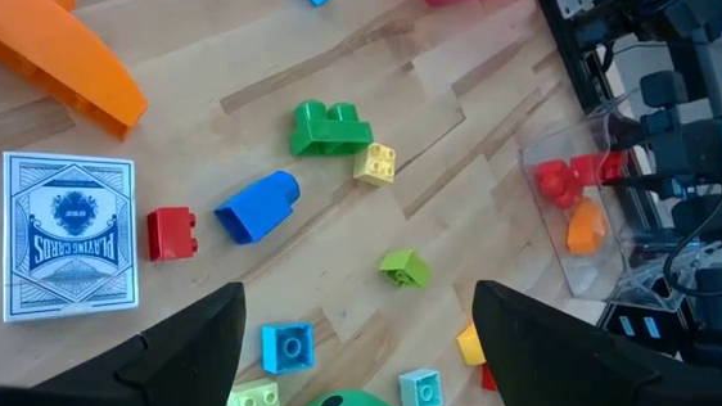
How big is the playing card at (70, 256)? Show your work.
Physical size ~ 9.1 cm
Edges: (70, 156), (70, 315)
Size in the image = 315 - 156 = 159 px
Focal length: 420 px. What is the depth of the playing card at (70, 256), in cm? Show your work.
Depth = focal length * physical size / size in the image = 420 * 9.1 / 159 = 24.0 cm
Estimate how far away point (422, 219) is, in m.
0.42
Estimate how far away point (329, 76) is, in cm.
37.5
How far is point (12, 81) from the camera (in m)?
0.24
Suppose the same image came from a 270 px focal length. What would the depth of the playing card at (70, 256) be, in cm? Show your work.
Depth = focal length * physical size / size in the image = 270 * 9.1 / 159 = 15.5 cm
